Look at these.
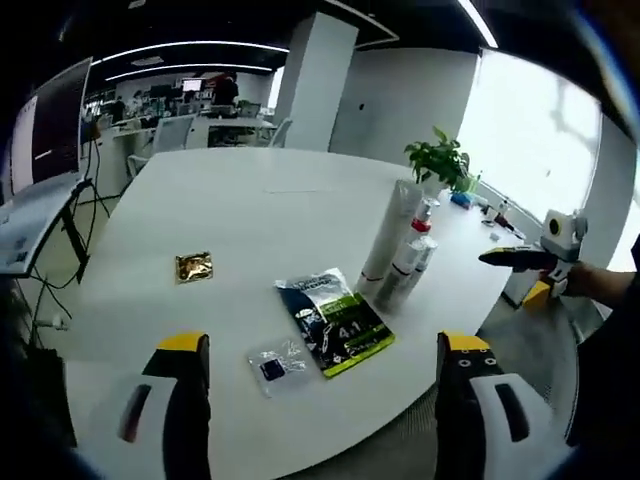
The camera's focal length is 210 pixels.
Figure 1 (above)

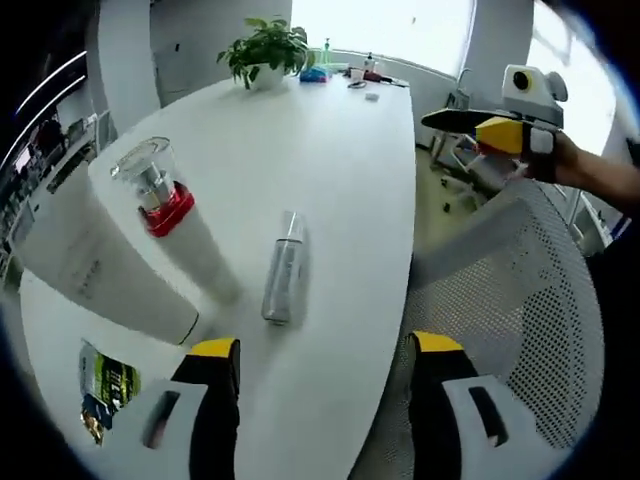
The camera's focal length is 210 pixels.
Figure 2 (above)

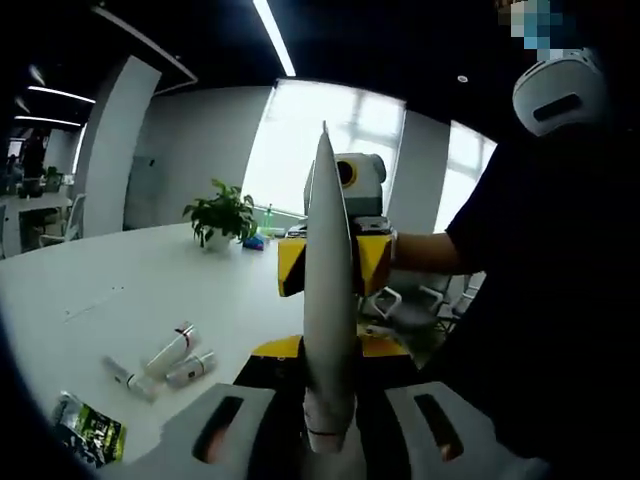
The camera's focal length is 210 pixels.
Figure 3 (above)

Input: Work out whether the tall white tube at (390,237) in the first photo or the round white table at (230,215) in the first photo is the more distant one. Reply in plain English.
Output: The more distant is the round white table.
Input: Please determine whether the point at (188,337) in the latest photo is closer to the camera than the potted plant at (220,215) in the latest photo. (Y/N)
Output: Y
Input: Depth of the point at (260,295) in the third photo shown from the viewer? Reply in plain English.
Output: About 69.2 centimetres from the camera.
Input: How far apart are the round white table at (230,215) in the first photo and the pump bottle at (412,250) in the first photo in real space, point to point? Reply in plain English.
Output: Around 37.9 centimetres.
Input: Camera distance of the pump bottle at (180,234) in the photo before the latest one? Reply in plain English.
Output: Estimated at 11.1 centimetres.
